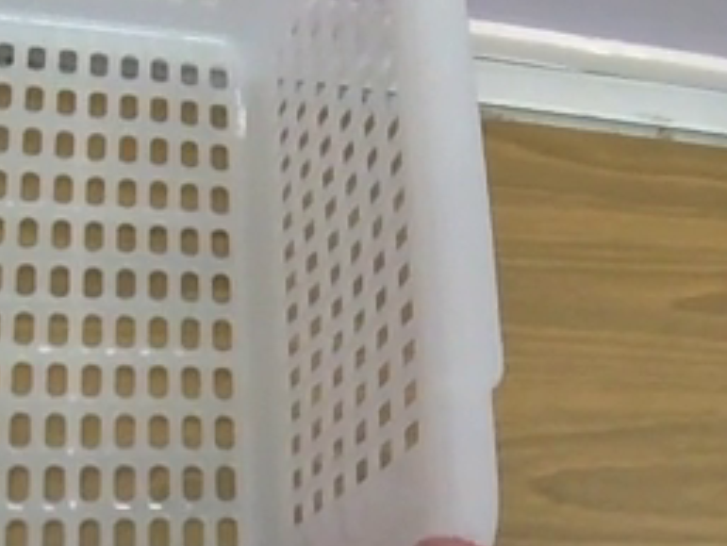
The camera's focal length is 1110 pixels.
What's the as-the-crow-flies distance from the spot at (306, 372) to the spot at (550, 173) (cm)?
13.9 cm.
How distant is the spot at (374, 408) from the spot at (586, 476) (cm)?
11.2 cm.
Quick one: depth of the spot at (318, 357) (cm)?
31.8 cm.
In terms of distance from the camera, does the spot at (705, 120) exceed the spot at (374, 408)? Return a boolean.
True
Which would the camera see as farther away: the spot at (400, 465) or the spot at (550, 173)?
The spot at (550, 173).
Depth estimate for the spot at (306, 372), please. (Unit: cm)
31.8 cm.
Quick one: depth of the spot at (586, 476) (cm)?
35.6 cm.
